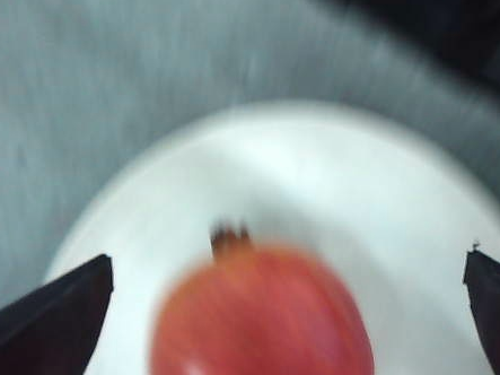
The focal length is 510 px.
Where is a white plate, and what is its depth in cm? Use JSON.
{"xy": [331, 177], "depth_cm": 22.6}
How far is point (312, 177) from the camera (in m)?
0.228
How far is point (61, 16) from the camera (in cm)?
28.5
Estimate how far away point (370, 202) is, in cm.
22.1
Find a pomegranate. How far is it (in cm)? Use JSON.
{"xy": [261, 338], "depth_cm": 16.7}
